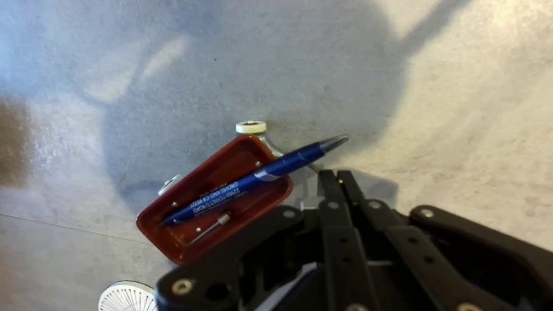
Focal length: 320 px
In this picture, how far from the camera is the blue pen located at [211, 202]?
21.7 cm
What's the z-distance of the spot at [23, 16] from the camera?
25.5 cm
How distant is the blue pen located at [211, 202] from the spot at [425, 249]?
15.3 cm
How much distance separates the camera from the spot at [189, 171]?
26.0 cm
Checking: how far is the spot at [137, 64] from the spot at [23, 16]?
10.8 cm
